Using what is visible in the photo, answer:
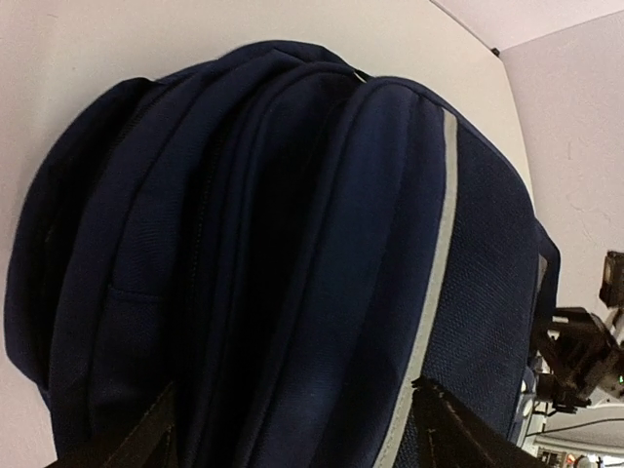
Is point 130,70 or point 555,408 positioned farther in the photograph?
point 555,408

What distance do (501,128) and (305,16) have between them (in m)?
0.491

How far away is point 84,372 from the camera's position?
0.264ft

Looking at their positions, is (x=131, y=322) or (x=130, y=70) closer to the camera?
(x=131, y=322)

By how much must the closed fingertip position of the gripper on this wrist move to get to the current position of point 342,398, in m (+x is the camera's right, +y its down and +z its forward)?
(0.012, 0.001, 0.000)

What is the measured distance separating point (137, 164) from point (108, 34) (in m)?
0.165

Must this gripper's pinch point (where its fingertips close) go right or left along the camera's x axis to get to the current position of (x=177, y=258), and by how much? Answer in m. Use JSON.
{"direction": "left", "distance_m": 0.041}

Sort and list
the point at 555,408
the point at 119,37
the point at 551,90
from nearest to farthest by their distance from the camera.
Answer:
the point at 119,37, the point at 555,408, the point at 551,90

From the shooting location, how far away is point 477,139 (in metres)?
0.139

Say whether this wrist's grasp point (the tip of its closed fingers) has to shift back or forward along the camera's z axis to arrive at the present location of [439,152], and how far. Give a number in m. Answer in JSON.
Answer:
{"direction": "forward", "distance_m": 0.026}

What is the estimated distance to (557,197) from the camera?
63.3 cm

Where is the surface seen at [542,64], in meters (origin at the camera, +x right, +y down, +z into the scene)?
(0.605, -0.413, 0.619)

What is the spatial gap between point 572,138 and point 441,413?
2.737ft

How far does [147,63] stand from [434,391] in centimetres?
24.7

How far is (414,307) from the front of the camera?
104 millimetres

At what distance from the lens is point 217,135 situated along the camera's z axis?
0.374 ft

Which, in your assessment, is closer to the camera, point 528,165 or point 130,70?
point 130,70

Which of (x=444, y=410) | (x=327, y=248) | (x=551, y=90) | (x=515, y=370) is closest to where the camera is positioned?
(x=444, y=410)

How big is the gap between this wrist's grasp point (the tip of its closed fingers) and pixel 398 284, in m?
0.046

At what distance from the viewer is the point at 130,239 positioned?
0.092 meters

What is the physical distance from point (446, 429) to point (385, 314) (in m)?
0.042

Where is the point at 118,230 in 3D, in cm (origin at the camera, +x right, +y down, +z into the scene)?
(-5.8, 0.1, 9.2)

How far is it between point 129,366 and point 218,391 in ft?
0.097

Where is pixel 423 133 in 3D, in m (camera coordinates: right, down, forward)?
(0.046, -0.037, 0.119)

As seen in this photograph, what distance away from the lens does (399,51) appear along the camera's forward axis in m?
0.378

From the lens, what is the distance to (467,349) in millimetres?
122

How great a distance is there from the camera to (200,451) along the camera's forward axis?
7.8 centimetres
